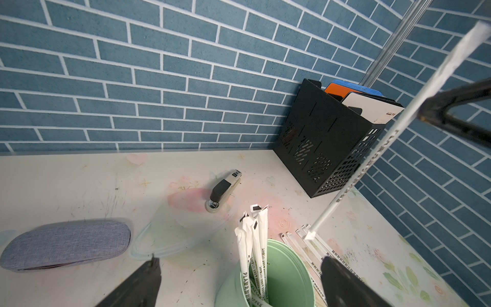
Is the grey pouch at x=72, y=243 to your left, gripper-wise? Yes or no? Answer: Yes.
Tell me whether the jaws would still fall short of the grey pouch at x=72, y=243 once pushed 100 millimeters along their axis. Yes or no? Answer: Yes.
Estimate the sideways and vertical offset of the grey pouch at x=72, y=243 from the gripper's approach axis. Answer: 284 millimeters left, 155 millimeters down.
